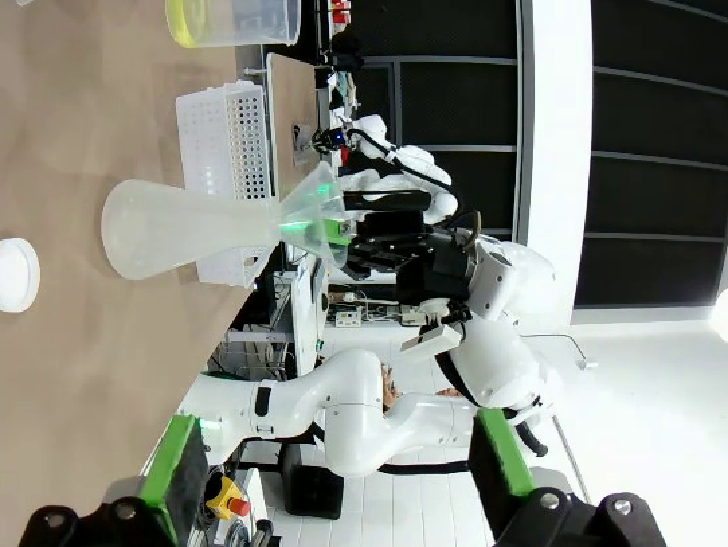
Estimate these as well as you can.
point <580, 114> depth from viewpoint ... 412 cm.
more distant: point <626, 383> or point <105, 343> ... Point <626, 383>.
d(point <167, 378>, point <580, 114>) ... 454 cm.
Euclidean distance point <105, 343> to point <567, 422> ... 396 cm.
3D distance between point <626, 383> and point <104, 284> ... 468 cm.
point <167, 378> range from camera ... 56 cm.
